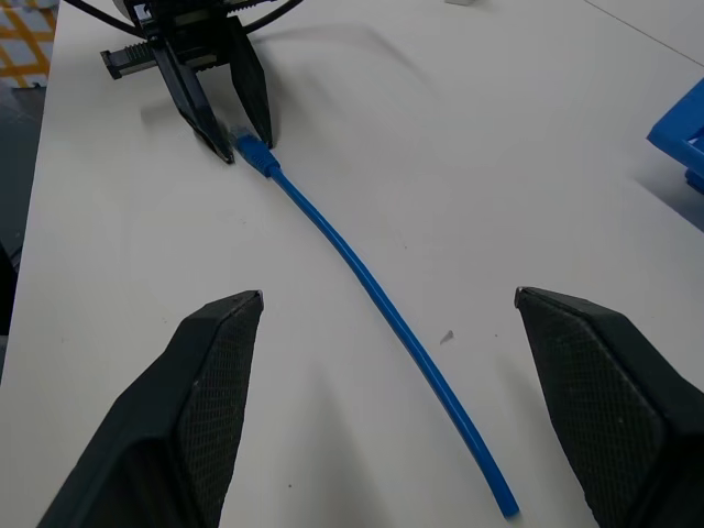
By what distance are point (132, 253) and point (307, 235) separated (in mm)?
84

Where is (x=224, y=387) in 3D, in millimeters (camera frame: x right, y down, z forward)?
(-21, 21, 74)

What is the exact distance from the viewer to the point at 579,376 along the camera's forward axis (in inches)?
2.98

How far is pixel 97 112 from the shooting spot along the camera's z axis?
278 millimetres

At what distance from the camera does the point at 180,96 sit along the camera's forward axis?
0.769ft

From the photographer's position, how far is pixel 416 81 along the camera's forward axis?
28.1 cm

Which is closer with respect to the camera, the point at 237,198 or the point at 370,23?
the point at 237,198

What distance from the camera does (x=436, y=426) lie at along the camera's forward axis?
0.487ft

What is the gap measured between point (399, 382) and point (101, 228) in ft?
0.543

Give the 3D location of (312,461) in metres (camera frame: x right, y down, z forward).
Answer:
(-0.011, 0.066, 0.143)

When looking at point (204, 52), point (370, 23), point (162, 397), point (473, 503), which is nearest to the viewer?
point (162, 397)

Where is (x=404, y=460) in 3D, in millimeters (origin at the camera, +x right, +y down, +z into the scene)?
(19, 65, 143)

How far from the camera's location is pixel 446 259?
0.624 ft

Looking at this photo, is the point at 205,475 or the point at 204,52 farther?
the point at 204,52

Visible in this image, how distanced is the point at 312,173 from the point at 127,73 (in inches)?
5.43

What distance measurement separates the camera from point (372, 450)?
145 mm

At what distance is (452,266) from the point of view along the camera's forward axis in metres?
0.187

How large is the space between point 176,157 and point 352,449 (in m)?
0.185

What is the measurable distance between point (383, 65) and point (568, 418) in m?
0.270

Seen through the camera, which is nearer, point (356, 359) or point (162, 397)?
point (162, 397)

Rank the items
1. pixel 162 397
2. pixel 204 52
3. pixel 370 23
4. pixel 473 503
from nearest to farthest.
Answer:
pixel 162 397 → pixel 473 503 → pixel 204 52 → pixel 370 23

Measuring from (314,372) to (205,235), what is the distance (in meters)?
0.090

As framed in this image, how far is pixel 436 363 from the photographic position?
0.531 ft
